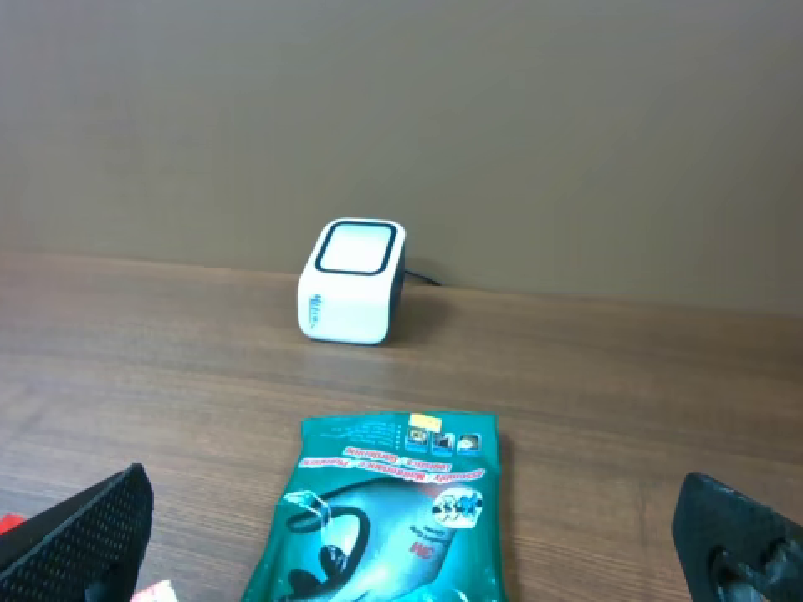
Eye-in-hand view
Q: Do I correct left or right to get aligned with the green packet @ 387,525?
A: Left.
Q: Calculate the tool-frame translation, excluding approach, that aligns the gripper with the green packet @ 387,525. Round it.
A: 0.02 m to the left, 0.17 m down.
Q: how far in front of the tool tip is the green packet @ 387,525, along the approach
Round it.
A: 0.15 m.
